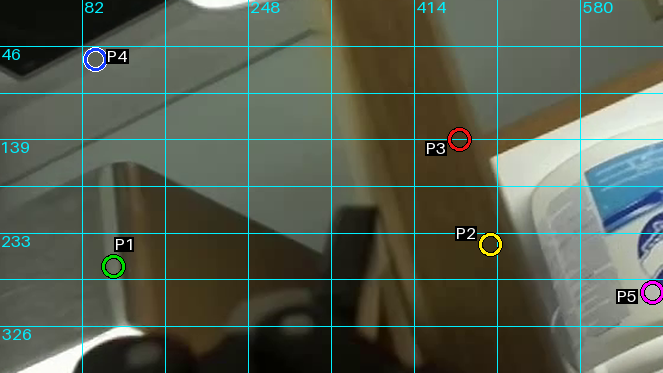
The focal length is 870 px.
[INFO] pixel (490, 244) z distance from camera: 14.9 cm
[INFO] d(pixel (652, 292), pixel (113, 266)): 34.6 cm
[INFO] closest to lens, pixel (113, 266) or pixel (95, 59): pixel (113, 266)
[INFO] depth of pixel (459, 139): 15.7 cm
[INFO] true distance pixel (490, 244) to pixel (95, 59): 110.5 cm
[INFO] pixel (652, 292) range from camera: 54.9 cm
